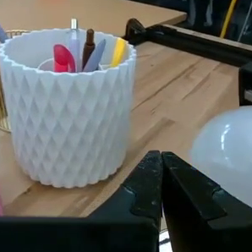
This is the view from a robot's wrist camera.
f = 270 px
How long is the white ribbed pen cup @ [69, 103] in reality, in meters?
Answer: 0.157
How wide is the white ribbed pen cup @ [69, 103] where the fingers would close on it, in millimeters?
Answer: 109
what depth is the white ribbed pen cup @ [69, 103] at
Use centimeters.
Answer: 20.8
